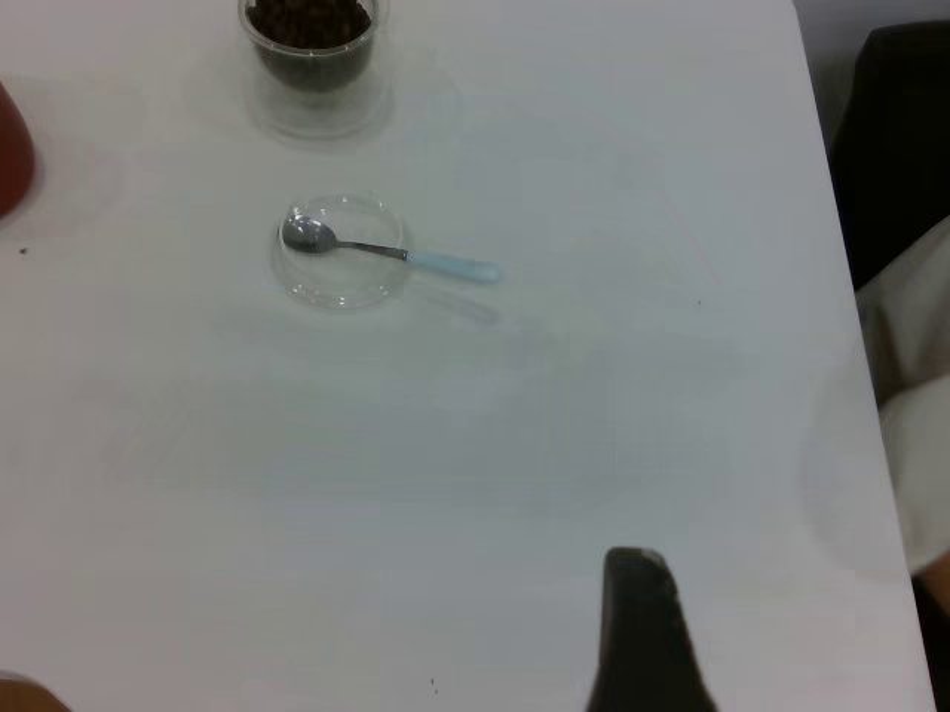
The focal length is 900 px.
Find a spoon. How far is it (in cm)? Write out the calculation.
Location: (308, 236)
Opposite edges: (281, 227), (495, 283)
Span in the image = √((495 − 281)² + (283 − 227)²) = 221 px
Real span ≈ 13.7 cm
Distance = focal length × real span / span in the image = 900 × 13.7 / 221 = 55.8 cm
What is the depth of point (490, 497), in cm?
49.0
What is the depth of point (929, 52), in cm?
75.2
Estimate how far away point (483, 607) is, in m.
0.460
